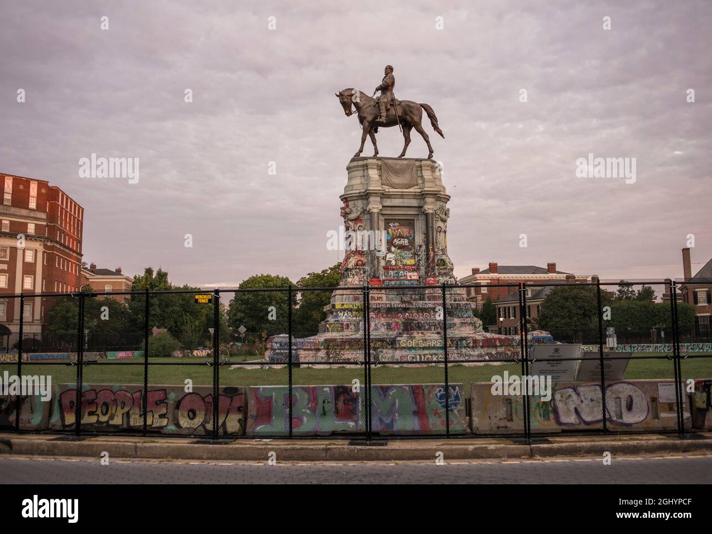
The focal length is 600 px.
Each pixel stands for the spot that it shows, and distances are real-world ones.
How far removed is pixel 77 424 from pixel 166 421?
2138 mm

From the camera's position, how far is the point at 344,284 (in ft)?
134

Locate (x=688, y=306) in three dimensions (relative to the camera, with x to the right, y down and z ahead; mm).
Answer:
(12186, 1451, 21942)

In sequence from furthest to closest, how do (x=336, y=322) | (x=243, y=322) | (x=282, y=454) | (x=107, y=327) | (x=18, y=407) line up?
(x=243, y=322) → (x=336, y=322) → (x=107, y=327) → (x=18, y=407) → (x=282, y=454)

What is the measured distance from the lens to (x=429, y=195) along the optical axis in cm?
4015

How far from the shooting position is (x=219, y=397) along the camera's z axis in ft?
46.9

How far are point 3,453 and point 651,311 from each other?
2088cm

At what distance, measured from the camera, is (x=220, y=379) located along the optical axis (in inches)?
1142

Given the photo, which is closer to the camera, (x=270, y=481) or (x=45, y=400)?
(x=270, y=481)

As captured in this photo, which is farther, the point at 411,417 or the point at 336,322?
the point at 336,322

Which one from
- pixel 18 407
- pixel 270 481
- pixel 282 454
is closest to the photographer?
pixel 270 481

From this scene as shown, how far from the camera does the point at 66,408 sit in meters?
15.0

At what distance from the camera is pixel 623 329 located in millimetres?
19664

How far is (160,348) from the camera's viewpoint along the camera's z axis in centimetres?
2080

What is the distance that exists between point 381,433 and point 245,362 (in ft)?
11.9

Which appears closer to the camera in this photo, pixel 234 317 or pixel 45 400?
pixel 45 400

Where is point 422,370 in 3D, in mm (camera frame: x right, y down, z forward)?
(3372, 5245, 30263)

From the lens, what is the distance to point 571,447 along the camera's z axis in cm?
1255

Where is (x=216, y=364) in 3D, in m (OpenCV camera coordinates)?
(-3.22, 2.24, 13.80)

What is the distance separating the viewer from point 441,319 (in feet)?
122

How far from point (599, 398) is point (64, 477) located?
11.6 metres

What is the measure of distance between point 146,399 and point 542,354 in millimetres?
9668

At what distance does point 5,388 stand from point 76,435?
2.66m
